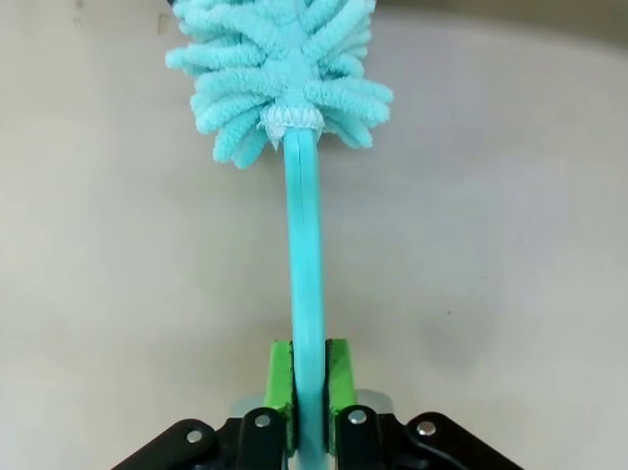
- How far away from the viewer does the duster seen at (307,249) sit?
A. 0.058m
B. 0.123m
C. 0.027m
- B
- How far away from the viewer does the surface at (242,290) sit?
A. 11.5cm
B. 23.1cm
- B
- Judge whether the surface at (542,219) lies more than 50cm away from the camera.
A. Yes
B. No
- B
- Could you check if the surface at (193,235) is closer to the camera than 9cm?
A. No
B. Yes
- A
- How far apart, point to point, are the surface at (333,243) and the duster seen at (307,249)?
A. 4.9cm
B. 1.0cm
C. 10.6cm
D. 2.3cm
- C
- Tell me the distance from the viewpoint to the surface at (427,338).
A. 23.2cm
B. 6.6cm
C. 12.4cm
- A
